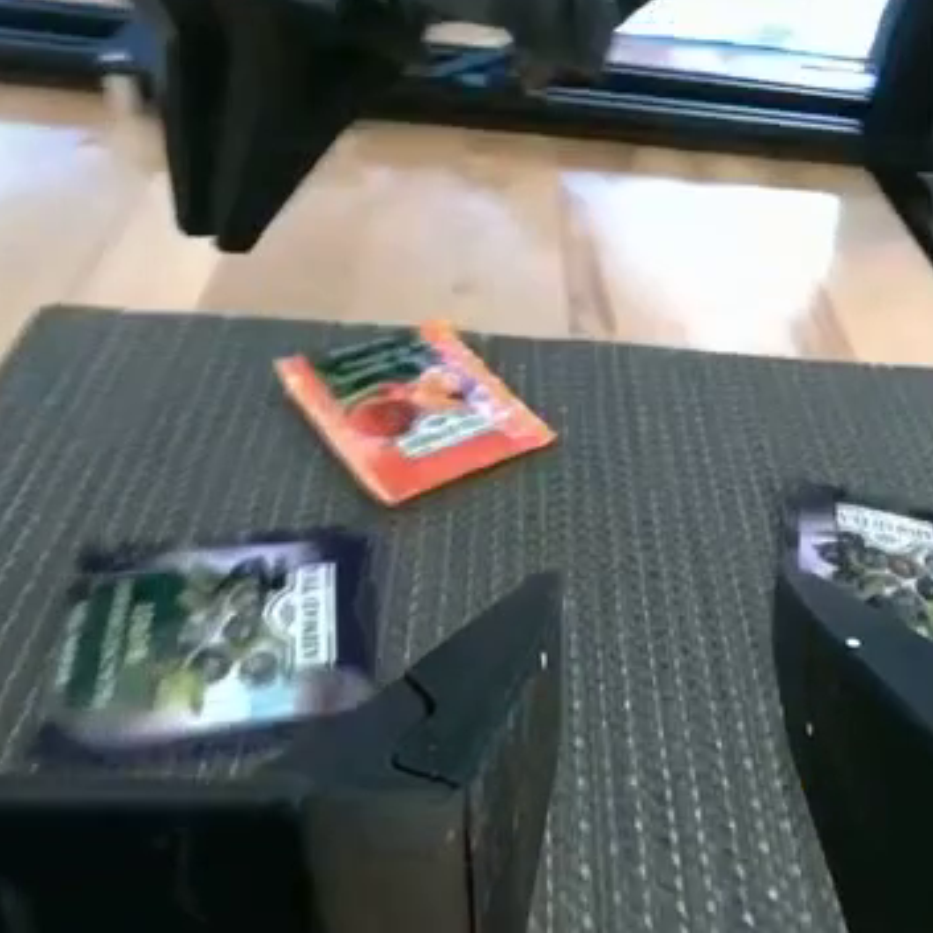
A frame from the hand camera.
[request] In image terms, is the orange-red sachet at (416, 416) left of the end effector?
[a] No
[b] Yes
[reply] b
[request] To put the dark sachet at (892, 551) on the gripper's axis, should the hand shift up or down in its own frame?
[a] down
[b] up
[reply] a
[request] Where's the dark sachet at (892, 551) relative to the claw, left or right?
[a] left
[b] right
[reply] b
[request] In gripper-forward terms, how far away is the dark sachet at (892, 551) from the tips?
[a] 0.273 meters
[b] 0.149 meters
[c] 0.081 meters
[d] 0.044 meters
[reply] b
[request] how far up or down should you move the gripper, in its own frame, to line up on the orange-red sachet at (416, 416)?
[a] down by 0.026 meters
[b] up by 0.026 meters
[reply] a
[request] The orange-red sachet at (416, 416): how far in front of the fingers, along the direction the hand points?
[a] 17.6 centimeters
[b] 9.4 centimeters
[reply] a
